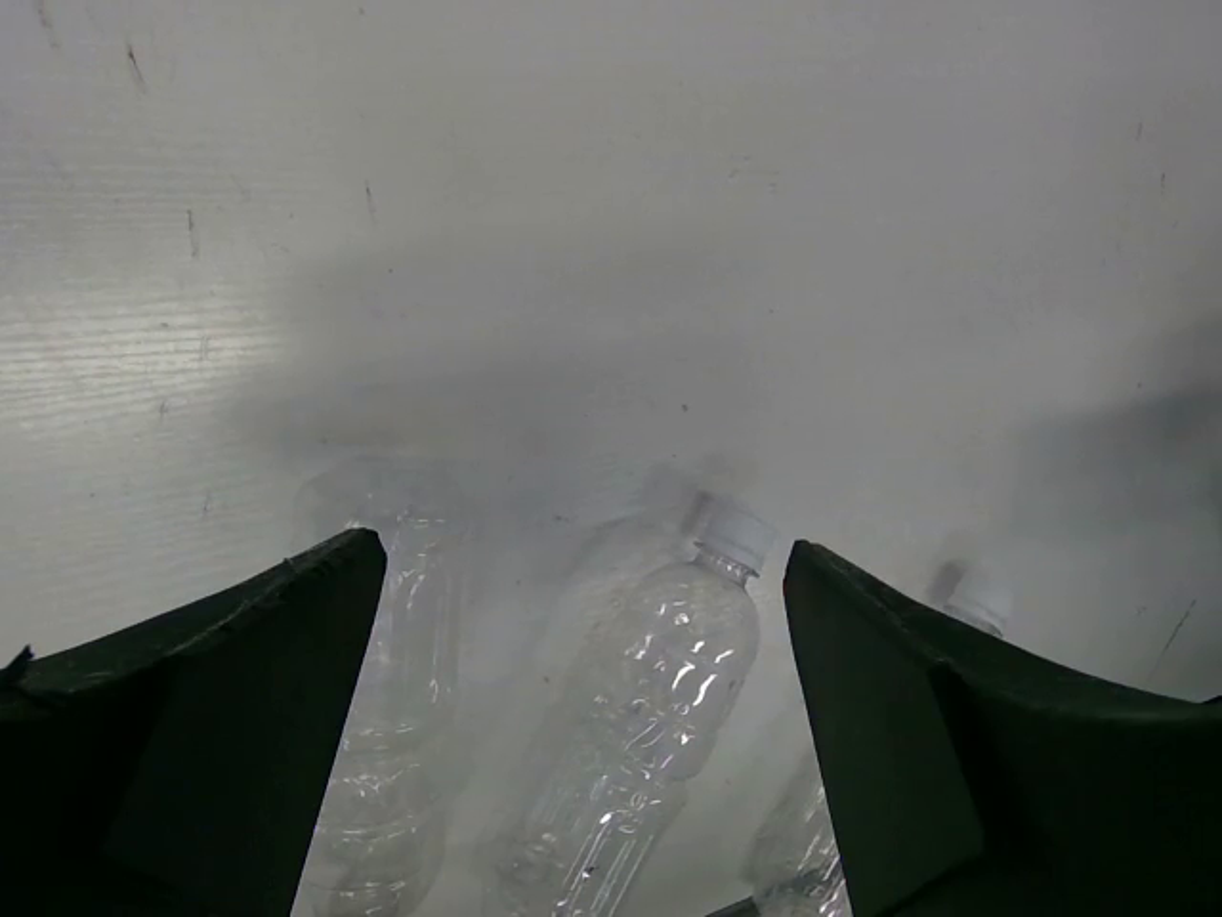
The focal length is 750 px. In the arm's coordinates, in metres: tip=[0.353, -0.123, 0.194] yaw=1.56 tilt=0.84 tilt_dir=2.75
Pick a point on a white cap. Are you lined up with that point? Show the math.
White cap: at (739, 535)
Where the gripper would land if lowered vertically: (439, 459)
Error right in the picture ≈ 0.145 m
Error up in the picture ≈ -0.043 m
Picture right, in the arm's axes = (cos(yaw), sin(yaw)) = (cos(1.56), sin(1.56)) = (0.011, 1.000)
Picture up, in the arm's axes = (-sin(yaw), cos(yaw)) = (-1.000, 0.011)
Move = error right × picture right + error up × picture up = 0.145 × (0.011, 1.000) + (-0.043) × (-1.000, 0.011) = (0.045, 0.145) m
Goal = tip + move = (0.353, -0.123) + (0.045, 0.145) = (0.398, 0.022) m
Distance to move = √(0.045² + 0.145²) = 0.152 m
Lined up (within 0.02 m)? 0.152 ≥ 0.02, so no
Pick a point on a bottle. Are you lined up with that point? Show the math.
Bottle: at (655, 677)
Where the gripper would land if lowered vertically: (439, 459)
Error right in the picture ≈ 0.102 m
Error up in the picture ≈ -0.112 m
Picture right, in the arm's axes = (cos(yaw), sin(yaw)) = (cos(1.56), sin(1.56)) = (0.011, 1.000)
Picture up, in the arm's axes = (-sin(yaw), cos(yaw)) = (-1.000, 0.011)
Move = error right × picture right + error up × picture up = 0.102 × (0.011, 1.000) + (-0.112) × (-1.000, 0.011) = (0.113, 0.101) m
Goal = tip + move = (0.353, -0.123) + (0.113, 0.101) = (0.466, -0.022) m
Distance to move = √(0.113² + 0.101²) = 0.152 m
Lined up (within 0.02 m)? 0.152 ≥ 0.02, so no
